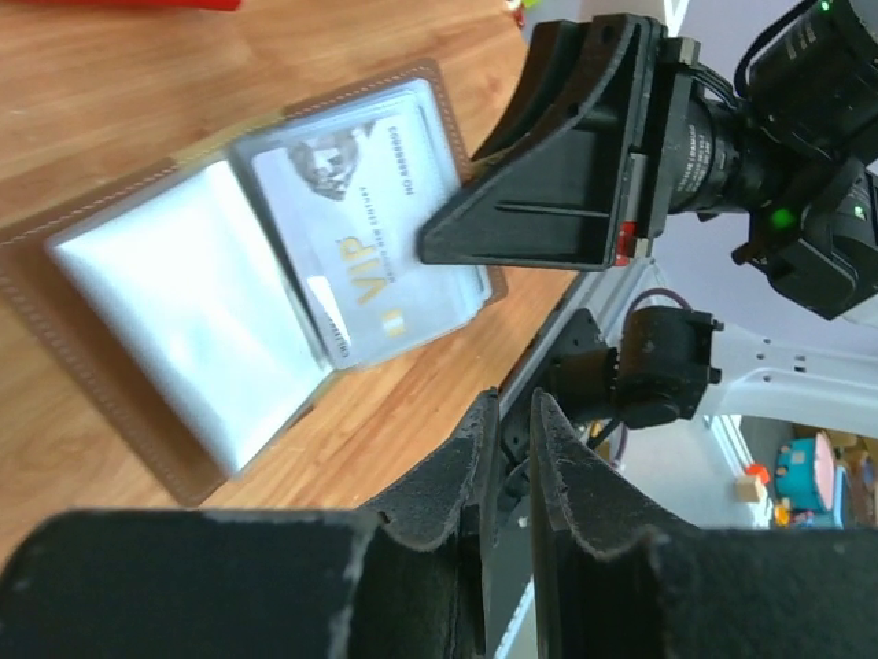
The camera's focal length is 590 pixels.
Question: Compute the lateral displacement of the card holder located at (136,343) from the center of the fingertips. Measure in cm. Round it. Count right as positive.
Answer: -11

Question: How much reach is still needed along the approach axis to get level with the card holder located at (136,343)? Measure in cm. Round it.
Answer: 2

